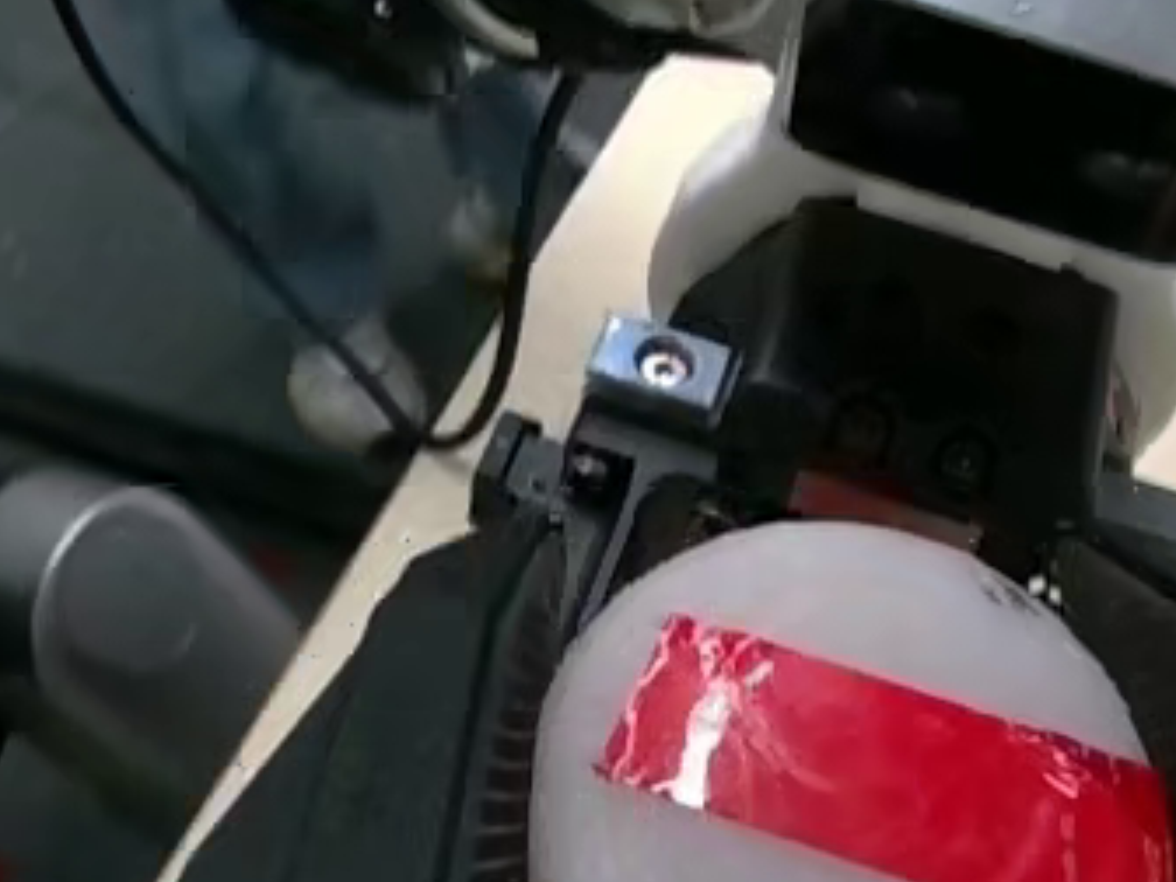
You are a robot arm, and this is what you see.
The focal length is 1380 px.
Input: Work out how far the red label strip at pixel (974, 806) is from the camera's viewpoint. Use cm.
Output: 7.3 cm
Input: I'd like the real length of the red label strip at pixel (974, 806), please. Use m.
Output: 0.031 m
